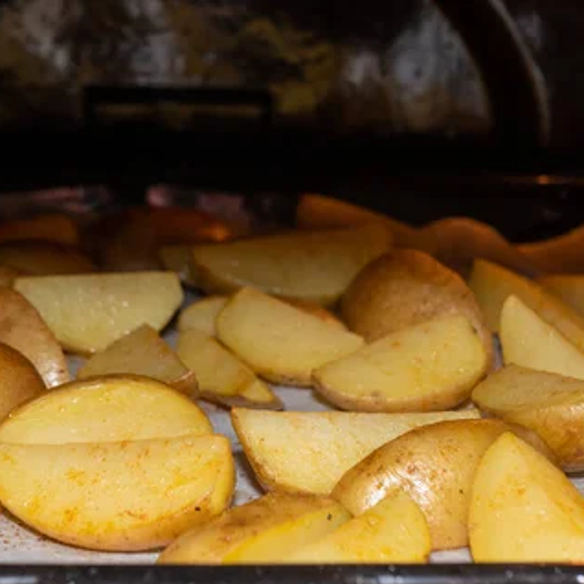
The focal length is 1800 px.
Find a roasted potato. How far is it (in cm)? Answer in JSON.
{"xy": [320, 443], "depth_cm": 56.4}
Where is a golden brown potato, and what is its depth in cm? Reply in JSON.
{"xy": [114, 489], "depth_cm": 52.3}
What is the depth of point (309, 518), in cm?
50.0
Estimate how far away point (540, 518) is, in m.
0.501
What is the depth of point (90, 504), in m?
0.522
